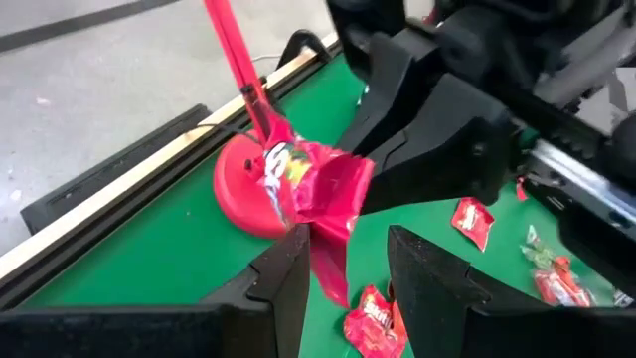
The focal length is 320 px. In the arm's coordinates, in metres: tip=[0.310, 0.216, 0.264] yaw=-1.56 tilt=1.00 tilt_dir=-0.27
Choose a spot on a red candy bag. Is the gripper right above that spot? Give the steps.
Red candy bag: pixel (316, 178)
Going straight down, the gripper lands at: (346, 241)
Gap right in the image: about -0.013 m
Gap up in the image: about 0.020 m
Image right, in the arm's axes = (cos(yaw), sin(yaw)) = (cos(-1.56), sin(-1.56)) = (0.011, -1.000)
Image up, in the arm's axes = (-sin(yaw), cos(yaw)) = (1.000, 0.011)
Move = gap right * image right + gap up * image up = -0.013 * (0.011, -1.000) + 0.020 * (1.000, 0.011) = (0.020, 0.013) m
Target = tip + move = (0.310, 0.216) + (0.020, 0.013) = (0.330, 0.229) m
Length of the move = sqrt(0.020^2 + 0.013^2) = 0.024 m
Lined up (within 0.02 m)? 0.024 >= 0.02, so no
